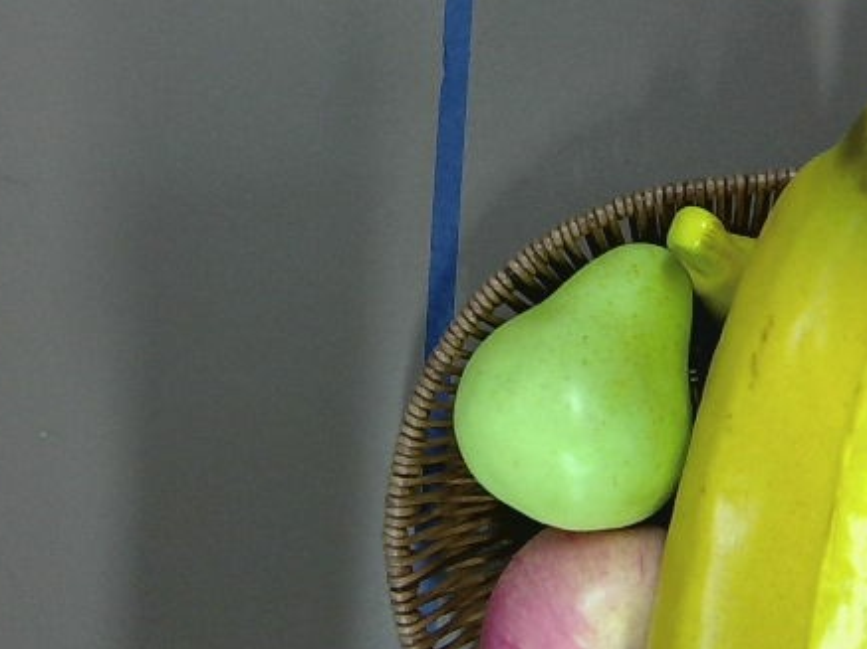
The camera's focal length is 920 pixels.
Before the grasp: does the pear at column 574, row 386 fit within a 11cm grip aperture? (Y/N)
Y
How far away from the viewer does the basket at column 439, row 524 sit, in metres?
0.307m or so.
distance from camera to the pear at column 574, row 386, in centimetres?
It's 25.4cm away.
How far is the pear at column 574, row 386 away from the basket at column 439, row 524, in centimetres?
About 8.7cm.
